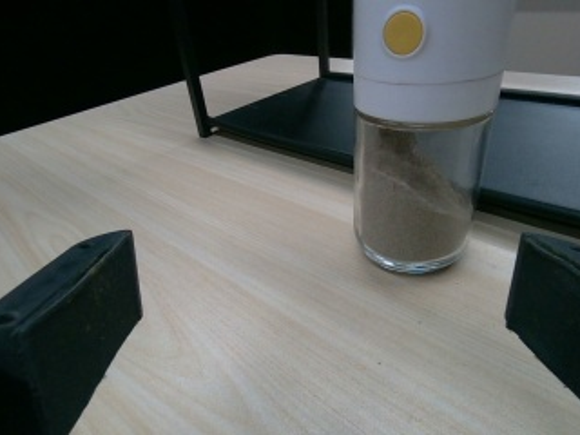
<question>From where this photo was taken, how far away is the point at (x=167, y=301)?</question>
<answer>About 18.8 cm</answer>
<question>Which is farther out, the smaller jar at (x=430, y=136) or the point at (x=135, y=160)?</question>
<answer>The point at (x=135, y=160)</answer>
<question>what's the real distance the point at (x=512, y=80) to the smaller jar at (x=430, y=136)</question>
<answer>About 36.7 cm</answer>
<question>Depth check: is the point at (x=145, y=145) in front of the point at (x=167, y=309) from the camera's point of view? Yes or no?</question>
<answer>No</answer>
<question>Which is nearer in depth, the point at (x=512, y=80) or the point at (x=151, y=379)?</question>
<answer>The point at (x=151, y=379)</answer>
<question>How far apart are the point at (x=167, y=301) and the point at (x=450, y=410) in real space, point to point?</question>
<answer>About 12.8 cm</answer>
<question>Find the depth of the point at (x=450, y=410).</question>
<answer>About 13.4 cm</answer>
